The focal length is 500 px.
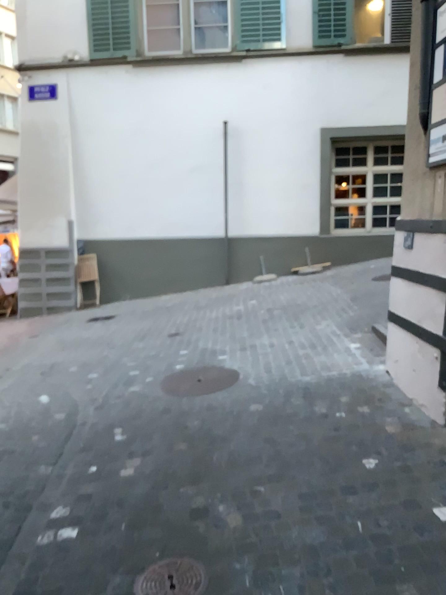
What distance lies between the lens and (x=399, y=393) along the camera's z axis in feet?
11.7

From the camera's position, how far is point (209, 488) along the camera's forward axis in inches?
104

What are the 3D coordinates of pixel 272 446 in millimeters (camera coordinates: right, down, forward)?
(300, 937, 3023)

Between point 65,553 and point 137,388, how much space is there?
2177mm

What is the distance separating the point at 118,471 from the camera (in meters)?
2.91

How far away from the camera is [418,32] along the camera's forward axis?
10.4ft

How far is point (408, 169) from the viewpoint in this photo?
11.3 feet

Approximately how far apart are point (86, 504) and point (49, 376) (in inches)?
96.4

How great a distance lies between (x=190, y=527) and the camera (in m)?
2.34

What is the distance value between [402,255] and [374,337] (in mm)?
1553

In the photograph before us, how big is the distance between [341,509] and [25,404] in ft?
9.02

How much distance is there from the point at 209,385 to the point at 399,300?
1683 millimetres

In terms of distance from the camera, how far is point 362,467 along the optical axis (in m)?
2.69

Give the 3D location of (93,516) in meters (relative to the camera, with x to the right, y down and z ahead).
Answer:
(-0.64, 1.12, 2.50)

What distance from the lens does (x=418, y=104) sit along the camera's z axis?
10.8 ft

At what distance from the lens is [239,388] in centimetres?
407

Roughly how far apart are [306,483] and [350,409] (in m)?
0.94

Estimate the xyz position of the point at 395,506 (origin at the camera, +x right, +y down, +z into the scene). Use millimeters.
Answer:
(806, 1005, 2334)
